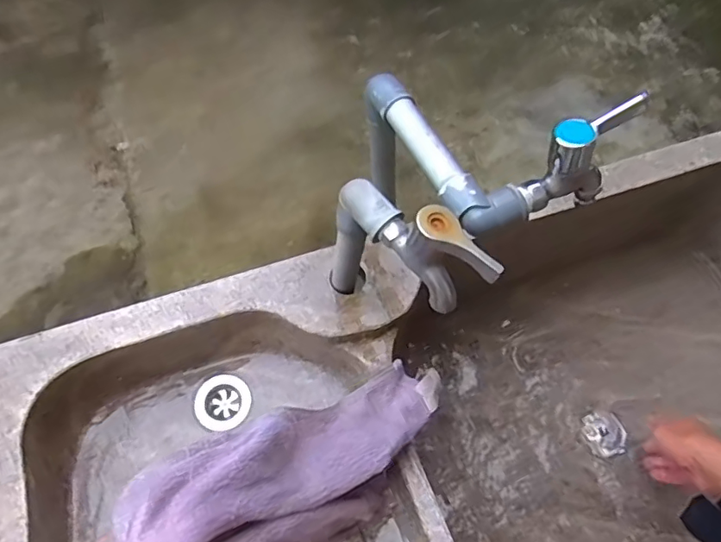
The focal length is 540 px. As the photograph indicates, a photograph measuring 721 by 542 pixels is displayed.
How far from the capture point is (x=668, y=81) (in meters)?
2.161

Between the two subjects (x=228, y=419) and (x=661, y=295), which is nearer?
(x=228, y=419)

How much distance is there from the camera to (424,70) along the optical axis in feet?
6.519

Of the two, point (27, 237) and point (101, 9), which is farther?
point (101, 9)

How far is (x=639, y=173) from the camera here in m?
0.633

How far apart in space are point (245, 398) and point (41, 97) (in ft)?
6.574

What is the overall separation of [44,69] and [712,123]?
2.635m

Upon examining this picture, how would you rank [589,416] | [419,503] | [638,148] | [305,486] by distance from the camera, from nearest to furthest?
1. [305,486]
2. [419,503]
3. [589,416]
4. [638,148]

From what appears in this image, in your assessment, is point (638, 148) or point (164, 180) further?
point (638, 148)

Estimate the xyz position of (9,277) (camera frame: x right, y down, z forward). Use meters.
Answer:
(-1.134, 0.021, 1.740)

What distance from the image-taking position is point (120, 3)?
7.384 ft

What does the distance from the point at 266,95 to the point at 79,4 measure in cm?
87.6

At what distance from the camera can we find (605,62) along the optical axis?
228.6cm

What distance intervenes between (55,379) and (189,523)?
32.9 centimetres

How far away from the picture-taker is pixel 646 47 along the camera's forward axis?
229.9cm

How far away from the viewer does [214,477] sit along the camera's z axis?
0.960 feet

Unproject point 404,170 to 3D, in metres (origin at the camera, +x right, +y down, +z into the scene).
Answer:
(0.157, -0.362, 1.943)

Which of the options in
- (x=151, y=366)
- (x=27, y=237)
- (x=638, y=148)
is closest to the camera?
(x=151, y=366)

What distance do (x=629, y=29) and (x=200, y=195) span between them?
6.540ft

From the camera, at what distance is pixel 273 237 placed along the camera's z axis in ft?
5.944

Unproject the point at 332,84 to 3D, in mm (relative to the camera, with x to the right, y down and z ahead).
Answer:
(-109, -726, 2098)

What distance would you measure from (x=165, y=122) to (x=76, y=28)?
674mm

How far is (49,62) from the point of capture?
213.7 cm
